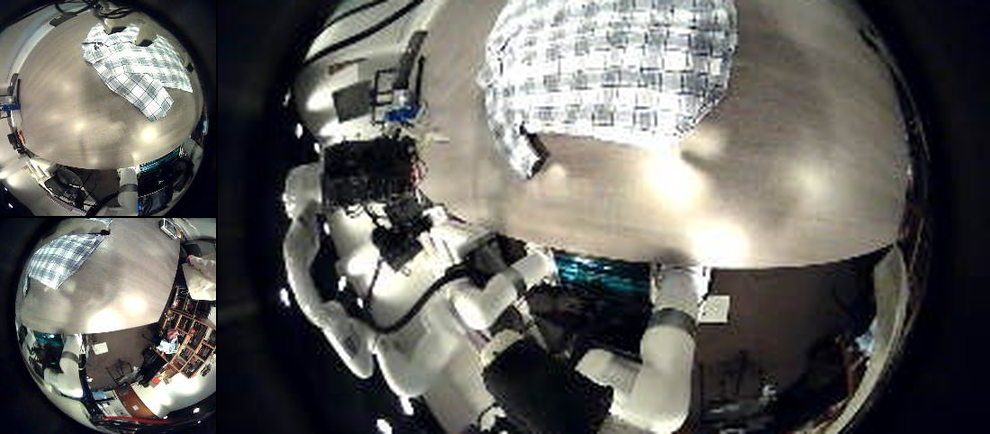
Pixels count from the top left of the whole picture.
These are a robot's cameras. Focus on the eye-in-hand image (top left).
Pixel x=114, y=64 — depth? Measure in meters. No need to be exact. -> 0.22
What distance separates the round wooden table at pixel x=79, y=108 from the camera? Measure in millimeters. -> 245
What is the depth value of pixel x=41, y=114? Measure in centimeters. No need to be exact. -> 27
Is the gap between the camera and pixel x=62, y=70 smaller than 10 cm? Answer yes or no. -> No
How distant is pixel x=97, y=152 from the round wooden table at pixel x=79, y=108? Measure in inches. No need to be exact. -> 8
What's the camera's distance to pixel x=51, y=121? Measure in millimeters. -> 264
